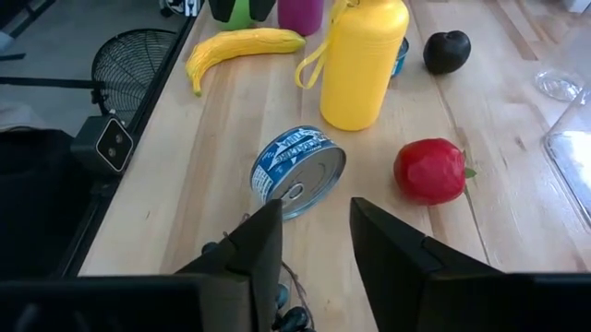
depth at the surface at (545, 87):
40.9cm
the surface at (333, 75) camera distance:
30.7cm
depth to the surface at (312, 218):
29.3cm
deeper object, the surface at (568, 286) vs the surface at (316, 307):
The surface at (316, 307)
